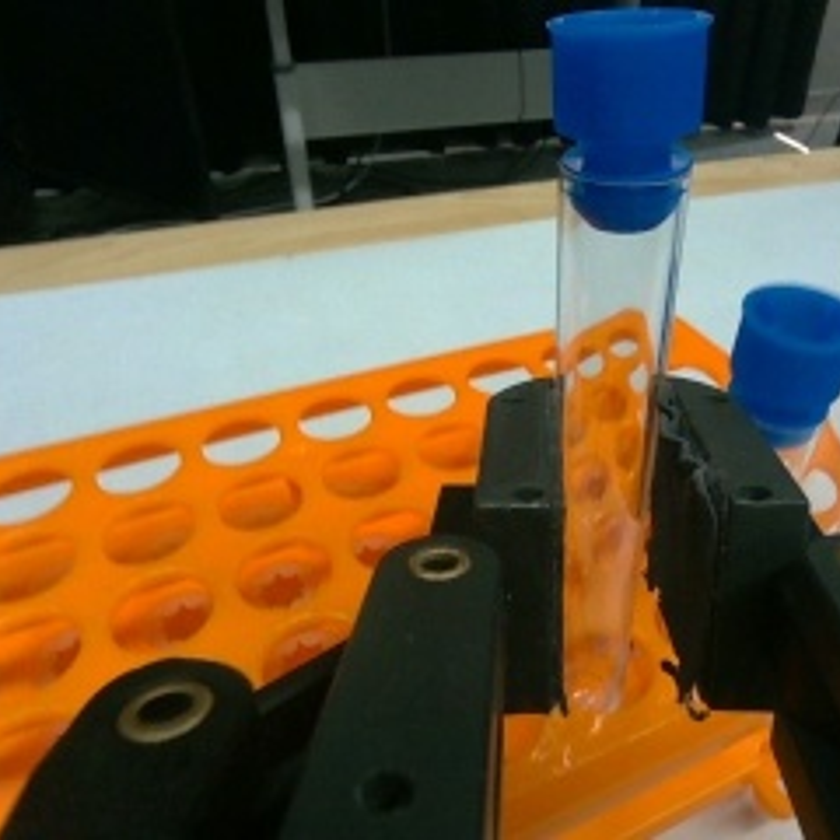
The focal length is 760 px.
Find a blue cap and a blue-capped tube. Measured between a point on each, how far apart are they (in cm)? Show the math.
Blue cap: pixel (799, 334), depth ~ 10.2 cm
Blue-capped tube: pixel (624, 50), depth ~ 6.1 cm
Gap across the image ~ 3.4 cm
Depth gap = 10.2 - 6.1 = 4.1 cm
Distance = sqrt(gap across the image**2 + depth gap**2) = sqrt(3.4**2 + 4.1**2) = 5.3 cm
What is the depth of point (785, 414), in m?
0.10
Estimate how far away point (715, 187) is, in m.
0.51
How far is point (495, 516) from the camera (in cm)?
7.8
